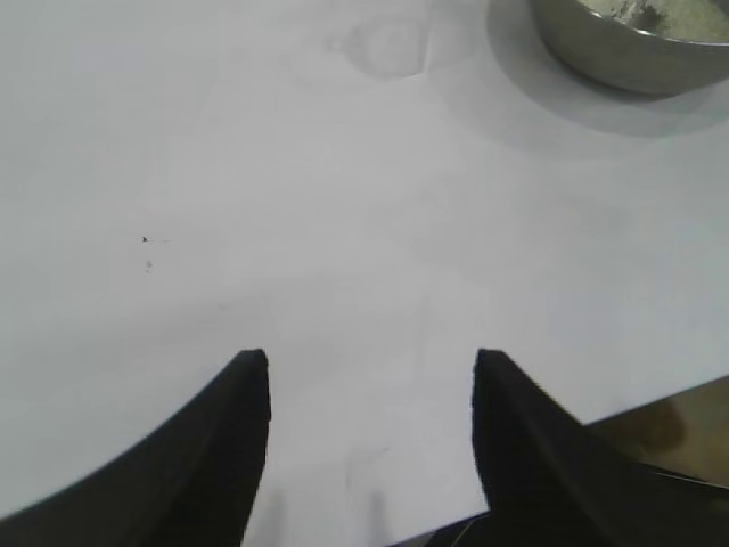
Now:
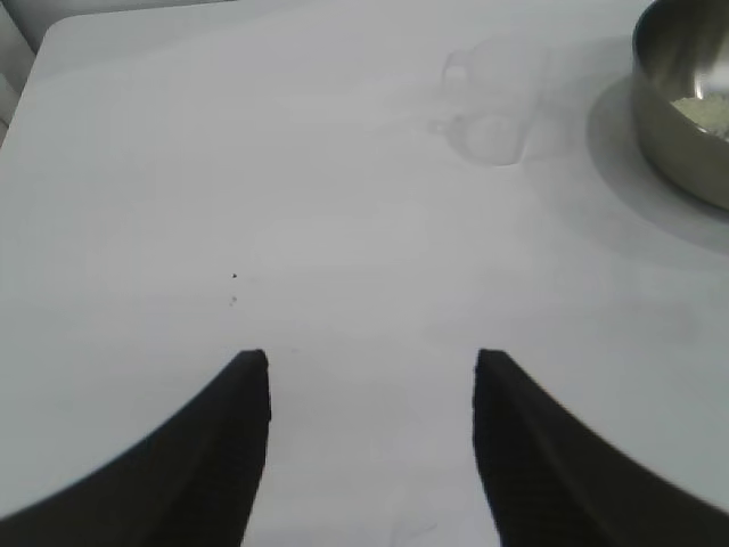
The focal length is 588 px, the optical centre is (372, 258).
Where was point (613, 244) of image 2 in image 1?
[525, 144]
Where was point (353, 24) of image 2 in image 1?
out of view
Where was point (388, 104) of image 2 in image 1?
[278, 24]
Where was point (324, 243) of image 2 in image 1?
[234, 188]
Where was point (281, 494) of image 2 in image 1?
hidden
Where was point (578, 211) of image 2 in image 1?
[487, 115]
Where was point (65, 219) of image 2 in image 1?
out of view
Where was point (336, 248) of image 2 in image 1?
[248, 192]
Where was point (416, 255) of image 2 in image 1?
[332, 186]
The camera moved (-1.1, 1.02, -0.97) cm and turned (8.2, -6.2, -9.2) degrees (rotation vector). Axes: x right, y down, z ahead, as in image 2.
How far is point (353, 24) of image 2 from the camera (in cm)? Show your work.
Match in image 1: out of view, so can't triangulate
Depth by eye ≈ 57.1 cm
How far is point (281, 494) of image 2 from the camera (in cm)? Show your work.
Match in image 1: hidden, so can't triangulate
Depth by eye ≈ 32.2 cm
